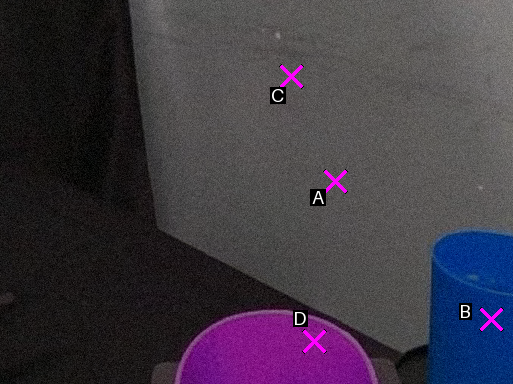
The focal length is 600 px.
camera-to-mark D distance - 163 millimeters.
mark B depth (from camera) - 272 millimeters.
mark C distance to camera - 867 millimeters.
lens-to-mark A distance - 871 millimeters.
